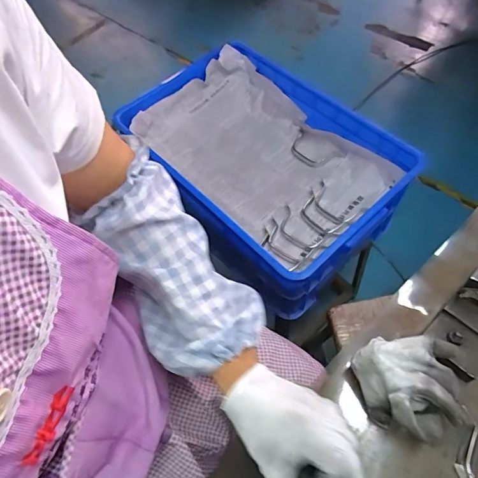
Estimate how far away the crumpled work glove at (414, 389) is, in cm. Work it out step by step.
Edges: (360, 389), (460, 389)
True size: about 9.7 cm
Size in the image = 460 - 360 = 100 px
Focal length: about 400 px
Distance from the camera = focal length * true size / size in the image = 400 * 9.7 / 100 = 38.8 cm
